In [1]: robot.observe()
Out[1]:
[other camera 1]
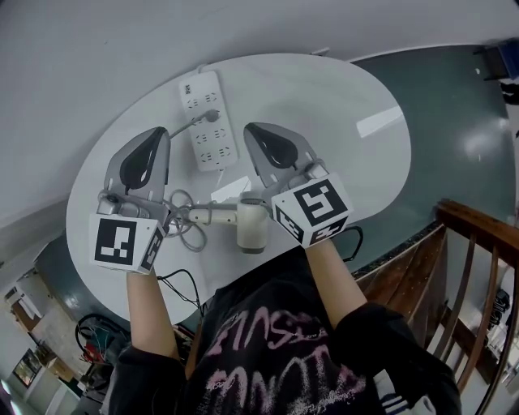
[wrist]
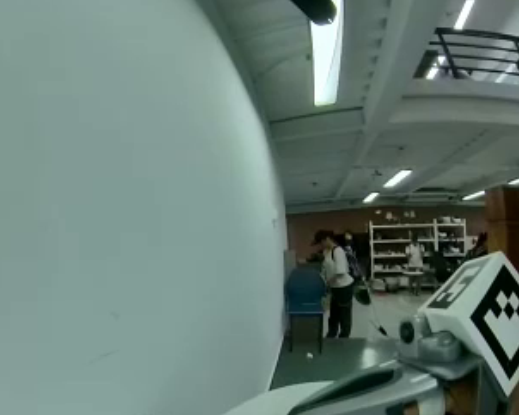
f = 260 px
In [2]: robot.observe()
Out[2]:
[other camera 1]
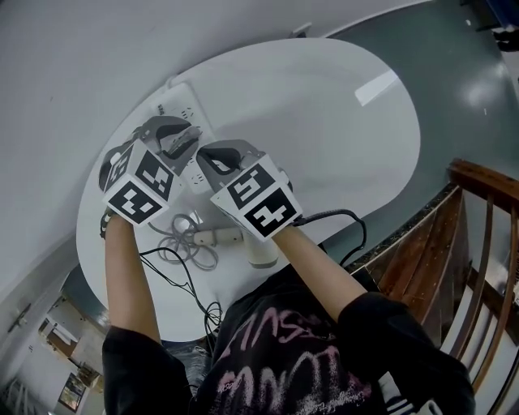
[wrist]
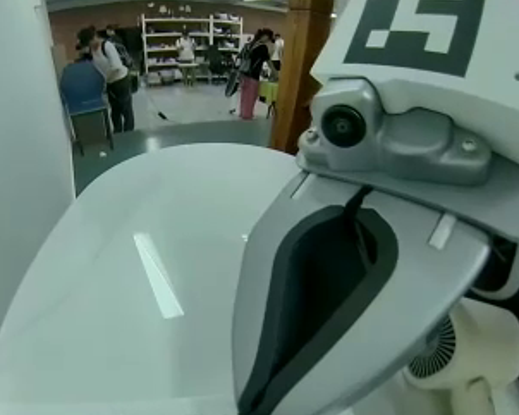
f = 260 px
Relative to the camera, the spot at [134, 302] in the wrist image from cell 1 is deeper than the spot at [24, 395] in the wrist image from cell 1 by 0.2 m.
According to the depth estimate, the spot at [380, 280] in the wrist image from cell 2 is 0.1 m from the camera.
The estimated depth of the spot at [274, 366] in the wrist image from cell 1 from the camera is 1.9 m.
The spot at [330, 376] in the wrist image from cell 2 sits 0.1 m from the camera.
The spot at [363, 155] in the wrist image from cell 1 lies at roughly 4.0 m from the camera.
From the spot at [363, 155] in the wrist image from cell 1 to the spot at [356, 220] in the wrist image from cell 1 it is 1.7 m.
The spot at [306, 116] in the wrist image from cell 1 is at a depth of 3.0 m.
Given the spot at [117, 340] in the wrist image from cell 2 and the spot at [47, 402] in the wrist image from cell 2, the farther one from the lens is the spot at [117, 340] in the wrist image from cell 2.
